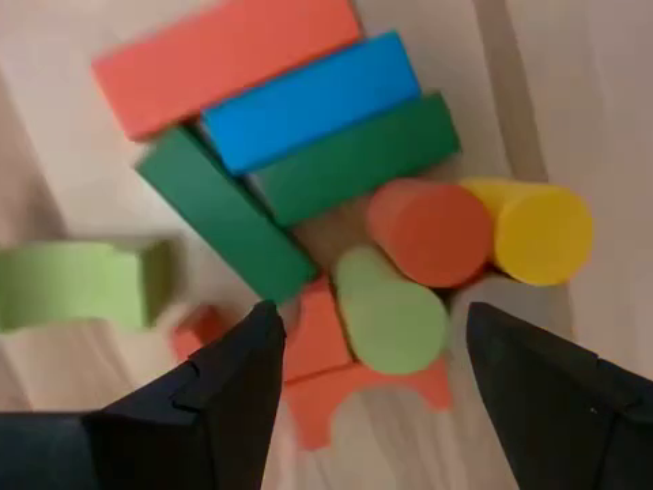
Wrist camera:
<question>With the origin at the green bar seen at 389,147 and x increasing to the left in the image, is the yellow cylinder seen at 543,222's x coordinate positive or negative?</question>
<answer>negative</answer>
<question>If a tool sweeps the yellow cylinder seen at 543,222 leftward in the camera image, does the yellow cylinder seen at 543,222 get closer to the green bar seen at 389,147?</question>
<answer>yes</answer>
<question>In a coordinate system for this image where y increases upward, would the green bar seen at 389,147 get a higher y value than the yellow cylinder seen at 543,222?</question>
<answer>yes</answer>
